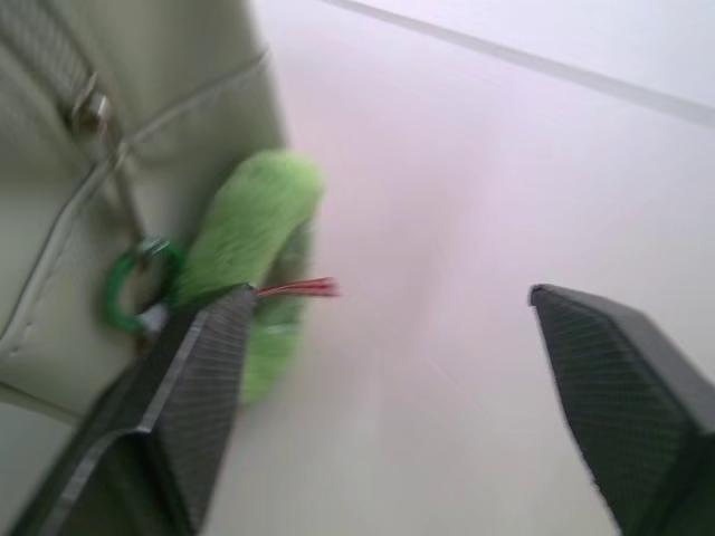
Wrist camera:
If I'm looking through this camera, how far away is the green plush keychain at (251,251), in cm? Depth: 10.4 centimetres.
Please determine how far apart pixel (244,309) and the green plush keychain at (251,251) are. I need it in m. I get 0.018 metres.
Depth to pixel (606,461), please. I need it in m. About 0.071 metres from the camera.
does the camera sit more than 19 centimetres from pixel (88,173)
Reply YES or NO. NO
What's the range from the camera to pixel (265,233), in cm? 10.9 centimetres, roughly.
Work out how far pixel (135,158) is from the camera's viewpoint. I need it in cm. 9.8 centimetres or so.
